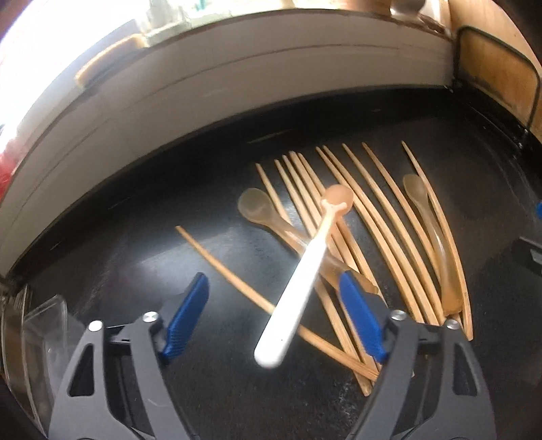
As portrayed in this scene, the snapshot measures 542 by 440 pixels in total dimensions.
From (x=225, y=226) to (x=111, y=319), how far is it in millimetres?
158

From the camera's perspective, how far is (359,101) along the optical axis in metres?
0.279

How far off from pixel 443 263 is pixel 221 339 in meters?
0.179

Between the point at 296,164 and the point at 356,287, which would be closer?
the point at 356,287

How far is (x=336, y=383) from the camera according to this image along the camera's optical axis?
100 mm

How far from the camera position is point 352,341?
0.379ft

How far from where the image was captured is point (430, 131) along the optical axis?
0.238 meters

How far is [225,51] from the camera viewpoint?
191mm

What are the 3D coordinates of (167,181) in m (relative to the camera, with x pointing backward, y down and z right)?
(-0.255, -0.053, -0.140)

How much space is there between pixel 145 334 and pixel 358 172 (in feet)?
0.729

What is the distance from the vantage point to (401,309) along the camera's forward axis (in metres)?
0.119

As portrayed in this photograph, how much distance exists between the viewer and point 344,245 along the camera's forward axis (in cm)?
15.7

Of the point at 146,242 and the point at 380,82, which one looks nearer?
the point at 146,242

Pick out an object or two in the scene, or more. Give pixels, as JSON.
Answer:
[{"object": "clear plastic container", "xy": [44, 332]}]

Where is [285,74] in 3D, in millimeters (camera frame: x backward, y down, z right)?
(-237, -202, 20)

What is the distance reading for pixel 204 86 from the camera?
0.219 m

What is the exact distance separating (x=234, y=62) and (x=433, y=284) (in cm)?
31.6

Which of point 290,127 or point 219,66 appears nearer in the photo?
point 219,66
